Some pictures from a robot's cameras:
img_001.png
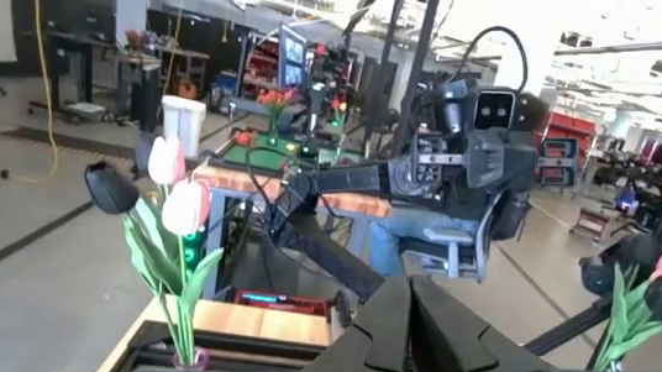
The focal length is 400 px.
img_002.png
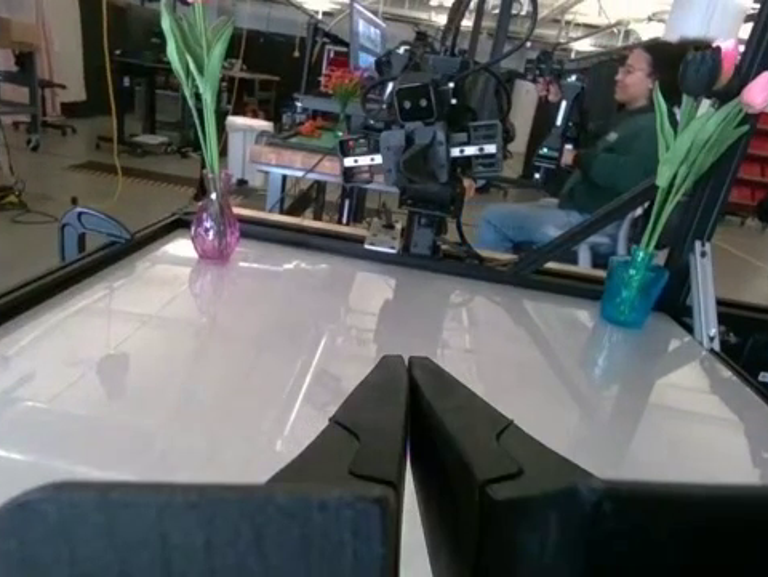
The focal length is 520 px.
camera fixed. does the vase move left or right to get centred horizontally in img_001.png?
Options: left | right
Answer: right
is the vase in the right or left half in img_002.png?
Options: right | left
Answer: right
